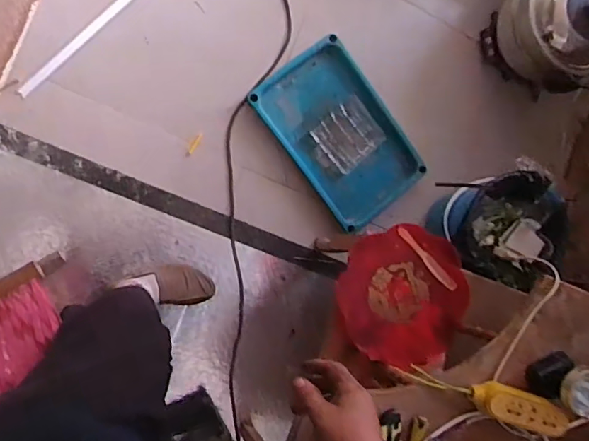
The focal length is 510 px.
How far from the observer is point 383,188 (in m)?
1.296

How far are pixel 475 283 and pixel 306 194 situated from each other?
0.436 m

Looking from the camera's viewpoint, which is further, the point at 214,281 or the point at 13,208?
the point at 214,281

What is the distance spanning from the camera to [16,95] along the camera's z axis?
3.639ft

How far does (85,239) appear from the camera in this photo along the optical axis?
1.150m

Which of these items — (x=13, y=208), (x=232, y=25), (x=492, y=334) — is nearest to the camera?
(x=492, y=334)

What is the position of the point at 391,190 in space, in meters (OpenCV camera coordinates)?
(0.245, -0.076, 1.300)

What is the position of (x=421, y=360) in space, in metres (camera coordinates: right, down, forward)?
(0.255, 0.282, 1.039)

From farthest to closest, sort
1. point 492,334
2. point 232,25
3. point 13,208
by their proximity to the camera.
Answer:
1. point 232,25
2. point 13,208
3. point 492,334

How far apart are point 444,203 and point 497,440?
1.774ft

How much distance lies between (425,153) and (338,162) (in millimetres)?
268

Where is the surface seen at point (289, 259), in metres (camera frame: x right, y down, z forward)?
(-0.014, 0.098, 1.276)

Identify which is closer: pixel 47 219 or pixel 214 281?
pixel 47 219

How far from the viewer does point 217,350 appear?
4.089 feet

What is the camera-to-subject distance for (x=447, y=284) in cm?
104.2

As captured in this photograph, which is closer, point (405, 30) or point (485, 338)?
point (485, 338)

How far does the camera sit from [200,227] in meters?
1.228

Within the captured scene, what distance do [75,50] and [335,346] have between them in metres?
0.862

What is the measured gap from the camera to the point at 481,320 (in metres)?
1.130

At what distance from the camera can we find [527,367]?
0.875m

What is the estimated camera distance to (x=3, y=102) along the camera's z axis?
1101 millimetres

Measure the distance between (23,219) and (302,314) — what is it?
68.6 centimetres

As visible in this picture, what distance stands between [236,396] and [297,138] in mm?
655
